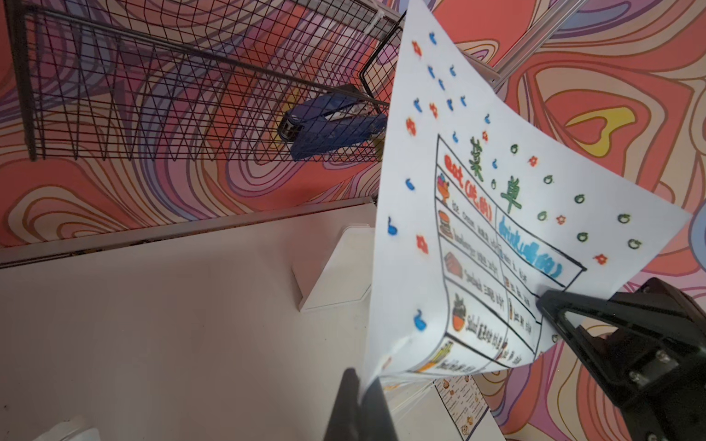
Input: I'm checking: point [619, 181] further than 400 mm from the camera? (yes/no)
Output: no
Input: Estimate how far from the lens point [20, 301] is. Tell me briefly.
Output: The camera's distance to point [20, 301] comes out to 408 mm.
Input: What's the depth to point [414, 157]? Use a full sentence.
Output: Seen from the camera, point [414, 157] lies at a depth of 132 mm.
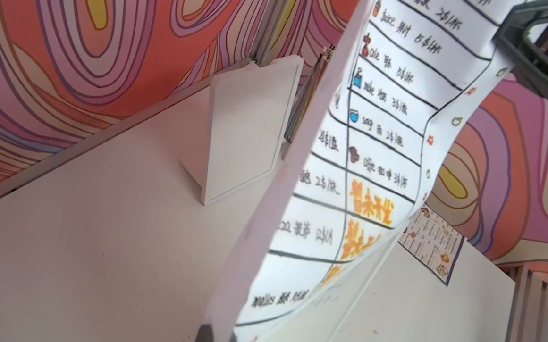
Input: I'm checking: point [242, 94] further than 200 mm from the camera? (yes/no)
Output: yes
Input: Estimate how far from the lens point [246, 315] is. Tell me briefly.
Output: The camera's distance to point [246, 315] comes out to 105 mm.
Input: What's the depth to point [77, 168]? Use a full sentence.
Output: Seen from the camera, point [77, 168] lies at a depth of 469 mm.
